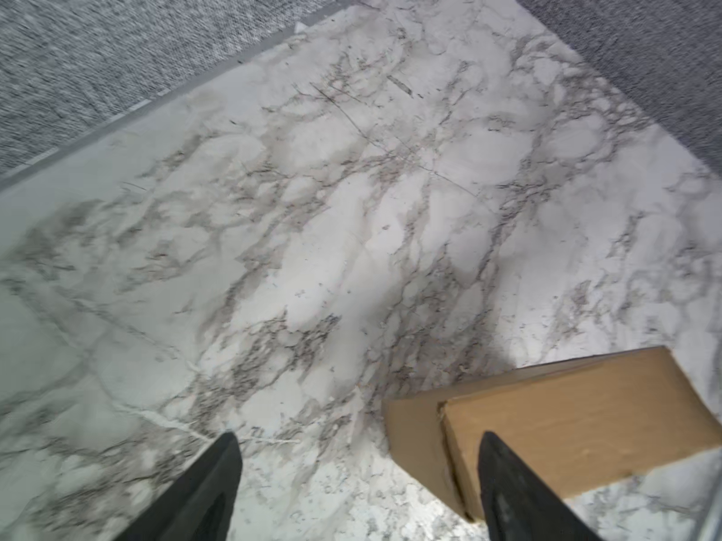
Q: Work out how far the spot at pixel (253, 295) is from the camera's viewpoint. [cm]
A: 29.8 centimetres from the camera.
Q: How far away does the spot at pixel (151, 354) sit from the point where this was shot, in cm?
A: Around 26.8 centimetres.
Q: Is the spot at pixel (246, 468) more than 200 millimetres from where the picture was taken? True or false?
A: true
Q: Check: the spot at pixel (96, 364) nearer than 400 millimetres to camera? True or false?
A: true
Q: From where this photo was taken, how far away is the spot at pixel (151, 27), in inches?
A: Roughly 12.8 inches from the viewpoint.
